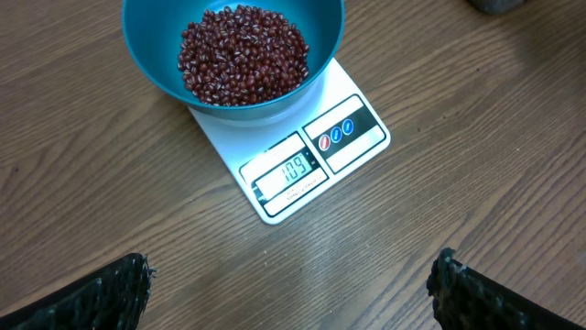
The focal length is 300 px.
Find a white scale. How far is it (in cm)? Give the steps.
Position in the image: (289, 152)
Endpoints: (229, 169), (355, 85)
Apparent span = √((355 - 229)² + (169 - 85)²) = 151 px
Real span ≈ 15.0 cm
Depth = focal length × real span / apparent span = 300 × 15.0 / 151 = 29.8 cm
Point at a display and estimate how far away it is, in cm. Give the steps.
Position in the image: (287, 173)
Endpoints: (260, 191), (306, 160)
Apparent span = √((306 - 260)² + (191 - 160)²) = 55 px
Real span ≈ 5.2 cm
Depth = focal length × real span / apparent span = 300 × 5.2 / 55 = 28.4 cm
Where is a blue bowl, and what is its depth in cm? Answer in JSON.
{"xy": [156, 18], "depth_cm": 24.7}
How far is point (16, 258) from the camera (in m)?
0.27
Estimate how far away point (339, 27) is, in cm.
22.5
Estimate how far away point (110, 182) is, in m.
0.29
